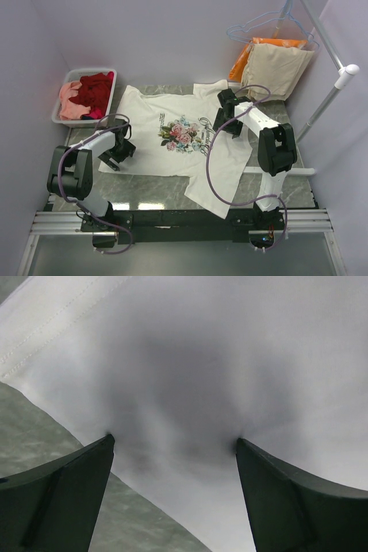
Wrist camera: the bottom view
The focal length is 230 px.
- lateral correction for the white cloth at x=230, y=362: Right.
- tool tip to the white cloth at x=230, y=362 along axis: 0.6 in.
